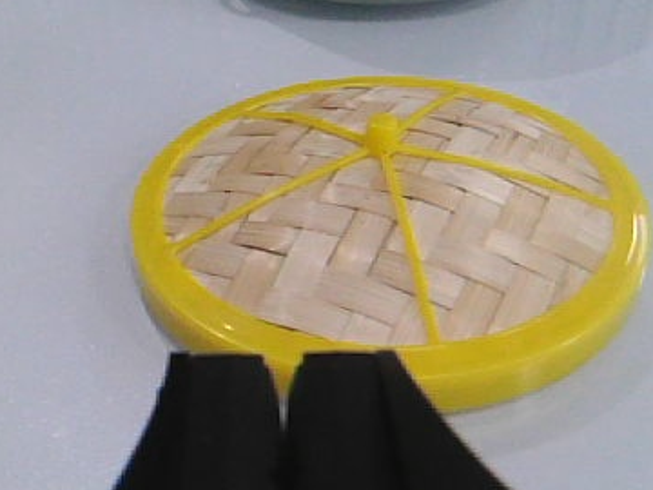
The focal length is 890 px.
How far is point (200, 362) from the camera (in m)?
0.108
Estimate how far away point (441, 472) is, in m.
0.084
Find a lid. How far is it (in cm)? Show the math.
Pixel: (389, 238)
Opposite edges: (134, 194), (640, 278)
Apparent span = √((640 − 134)² + (278 − 194)²) = 513 px
Actual span ≈ 21.1 cm
Depth = focal length × actual span ÷ apparent span = 890 × 21.1 ÷ 513 = 36.6 cm
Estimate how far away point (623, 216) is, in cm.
36.7
